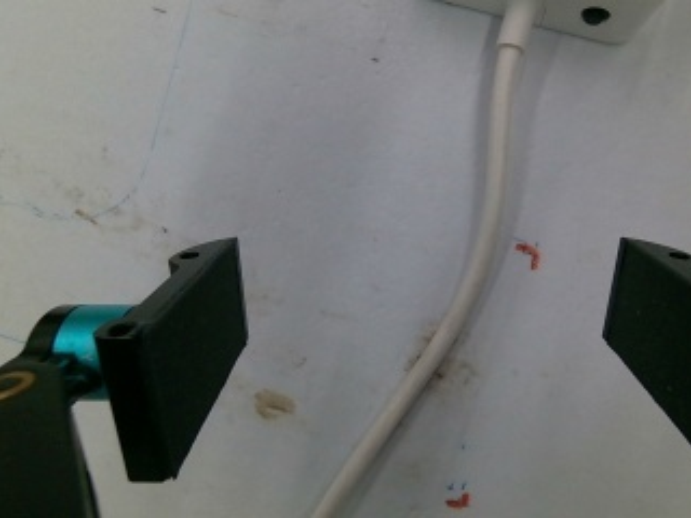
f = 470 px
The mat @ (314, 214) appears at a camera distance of 0.180 m.
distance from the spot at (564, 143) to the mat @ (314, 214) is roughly 0.097 m
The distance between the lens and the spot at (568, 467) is 0.166 m.
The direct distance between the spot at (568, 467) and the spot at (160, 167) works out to 0.193 m.
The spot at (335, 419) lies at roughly 0.179 m from the camera.
